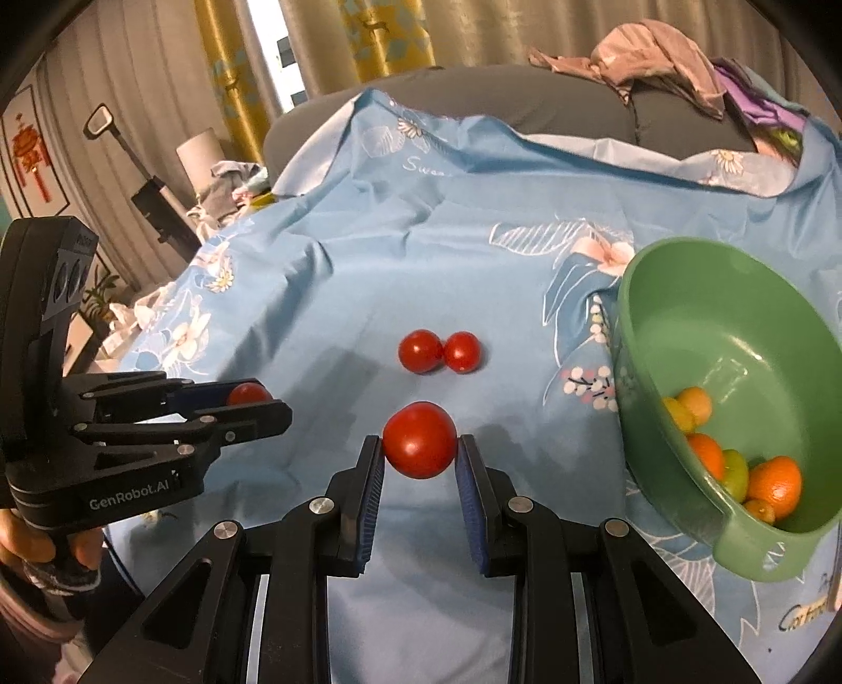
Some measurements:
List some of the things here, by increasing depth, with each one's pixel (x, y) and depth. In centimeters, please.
- yellow citrus fruit: [683, 419]; 13.1 cm
- blue floral cloth: [402, 220]; 33.3 cm
- white cylindrical lampshade: [197, 155]; 76.7 cm

